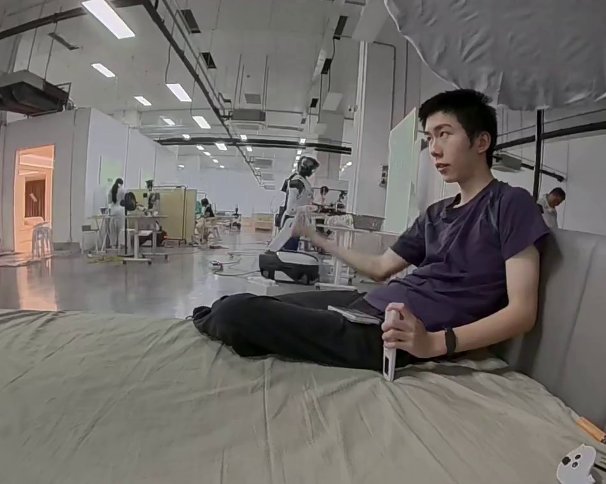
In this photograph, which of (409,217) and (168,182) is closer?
(409,217)

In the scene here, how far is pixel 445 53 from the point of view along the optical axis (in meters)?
1.111

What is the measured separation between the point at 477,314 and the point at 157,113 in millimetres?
8086

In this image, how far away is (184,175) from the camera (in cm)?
723.3

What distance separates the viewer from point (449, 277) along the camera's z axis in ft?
2.711

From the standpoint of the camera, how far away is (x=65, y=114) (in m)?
6.150

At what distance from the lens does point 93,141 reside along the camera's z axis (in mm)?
6351

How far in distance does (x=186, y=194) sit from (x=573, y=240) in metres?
6.979

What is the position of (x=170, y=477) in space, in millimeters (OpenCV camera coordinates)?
(-153, 262, 329)

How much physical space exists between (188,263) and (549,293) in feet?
17.291

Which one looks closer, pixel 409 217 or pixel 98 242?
pixel 409 217

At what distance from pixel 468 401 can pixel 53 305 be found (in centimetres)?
362.4

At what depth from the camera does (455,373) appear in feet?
2.309

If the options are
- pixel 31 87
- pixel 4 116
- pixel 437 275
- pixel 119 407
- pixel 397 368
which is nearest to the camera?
pixel 119 407

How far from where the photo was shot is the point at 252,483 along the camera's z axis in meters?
0.340

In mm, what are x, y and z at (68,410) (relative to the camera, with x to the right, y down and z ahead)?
(-364, 238, 432)

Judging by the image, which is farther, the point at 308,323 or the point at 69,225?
the point at 69,225

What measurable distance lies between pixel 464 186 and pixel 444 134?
14.7cm

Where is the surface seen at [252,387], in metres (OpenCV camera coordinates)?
(-0.088, 0.251, 0.586)

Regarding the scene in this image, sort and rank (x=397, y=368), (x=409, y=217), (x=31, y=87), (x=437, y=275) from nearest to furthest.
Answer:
(x=397, y=368)
(x=437, y=275)
(x=409, y=217)
(x=31, y=87)

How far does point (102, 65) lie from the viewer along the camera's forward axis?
6517 millimetres

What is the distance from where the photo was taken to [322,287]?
405.1 cm

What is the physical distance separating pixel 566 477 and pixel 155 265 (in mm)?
5512
